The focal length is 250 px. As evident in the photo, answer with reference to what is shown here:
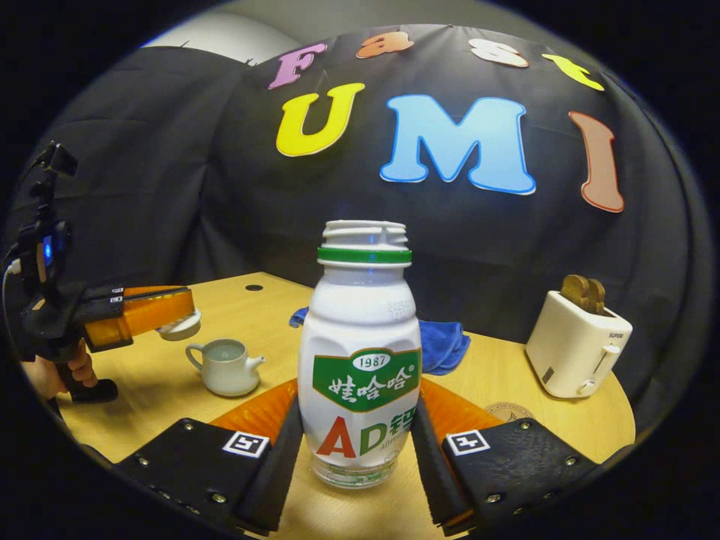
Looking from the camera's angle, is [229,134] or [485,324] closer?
[485,324]

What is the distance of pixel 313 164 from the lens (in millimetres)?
597

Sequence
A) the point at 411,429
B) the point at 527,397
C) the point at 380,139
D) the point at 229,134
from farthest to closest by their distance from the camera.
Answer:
the point at 229,134, the point at 380,139, the point at 527,397, the point at 411,429

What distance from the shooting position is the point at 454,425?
71 mm

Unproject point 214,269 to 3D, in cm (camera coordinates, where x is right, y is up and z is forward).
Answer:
(-52.6, 0.5, 75.2)

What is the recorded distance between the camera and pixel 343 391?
7.5 centimetres

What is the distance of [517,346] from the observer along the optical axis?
1.405 feet

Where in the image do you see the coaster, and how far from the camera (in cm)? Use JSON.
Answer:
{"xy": [508, 410], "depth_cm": 23.4}

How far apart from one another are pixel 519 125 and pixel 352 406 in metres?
0.612

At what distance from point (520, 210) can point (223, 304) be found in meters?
0.725

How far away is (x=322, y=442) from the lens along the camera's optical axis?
8.2 centimetres

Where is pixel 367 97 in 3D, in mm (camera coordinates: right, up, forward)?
(22, 526, 481)

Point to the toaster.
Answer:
[575, 344]

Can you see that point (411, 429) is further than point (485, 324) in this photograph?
No

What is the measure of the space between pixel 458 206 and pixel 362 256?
0.447 meters

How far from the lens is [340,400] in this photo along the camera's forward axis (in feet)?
0.247

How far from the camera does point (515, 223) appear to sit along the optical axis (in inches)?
15.83

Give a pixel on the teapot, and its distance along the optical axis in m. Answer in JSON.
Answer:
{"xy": [226, 366], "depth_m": 0.220}

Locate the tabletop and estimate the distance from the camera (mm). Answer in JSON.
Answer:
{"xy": [234, 312], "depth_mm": 492}

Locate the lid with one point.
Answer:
[181,327]

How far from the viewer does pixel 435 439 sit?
2.50 inches

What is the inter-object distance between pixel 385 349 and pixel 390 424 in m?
0.045

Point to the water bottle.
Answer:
(360, 352)
